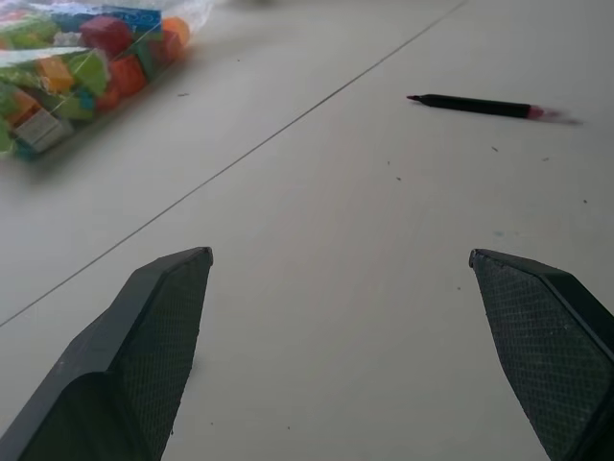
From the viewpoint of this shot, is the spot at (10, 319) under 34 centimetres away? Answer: Yes.
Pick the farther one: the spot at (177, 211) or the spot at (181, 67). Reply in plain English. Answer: It would be the spot at (181, 67).
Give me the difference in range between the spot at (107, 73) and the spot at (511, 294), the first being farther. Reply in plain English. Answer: The spot at (107, 73) is farther by 26 centimetres.
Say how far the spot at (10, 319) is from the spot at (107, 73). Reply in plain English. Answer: Around 24 centimetres.
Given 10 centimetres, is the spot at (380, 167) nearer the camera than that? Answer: No.
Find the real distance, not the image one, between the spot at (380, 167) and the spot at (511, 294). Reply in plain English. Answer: They're about 19 centimetres apart.
